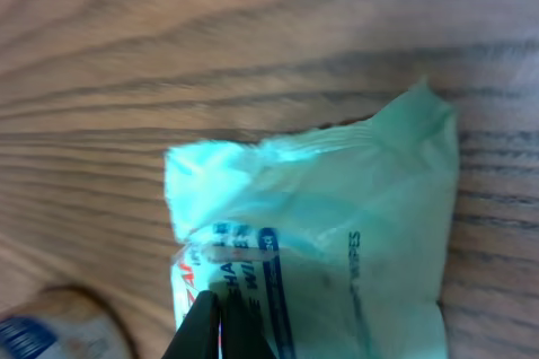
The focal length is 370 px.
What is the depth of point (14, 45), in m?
0.16
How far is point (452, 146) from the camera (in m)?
0.09
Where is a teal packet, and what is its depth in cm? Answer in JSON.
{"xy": [321, 276], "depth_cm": 9.2}
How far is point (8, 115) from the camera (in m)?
0.17
